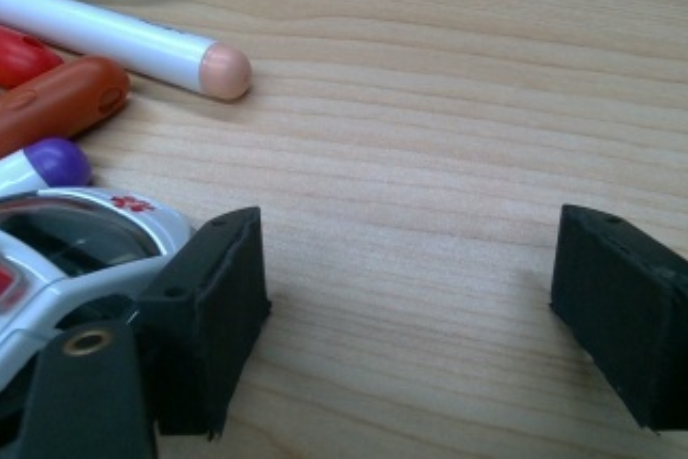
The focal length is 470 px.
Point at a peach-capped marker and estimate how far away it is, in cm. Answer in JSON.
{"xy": [172, 56], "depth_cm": 12.8}
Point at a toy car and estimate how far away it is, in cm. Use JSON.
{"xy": [41, 250], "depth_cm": 8.4}
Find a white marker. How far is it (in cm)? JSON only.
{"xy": [50, 165], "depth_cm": 10.9}
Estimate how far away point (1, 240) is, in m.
0.079
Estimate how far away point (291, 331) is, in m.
0.104
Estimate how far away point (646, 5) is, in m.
0.160
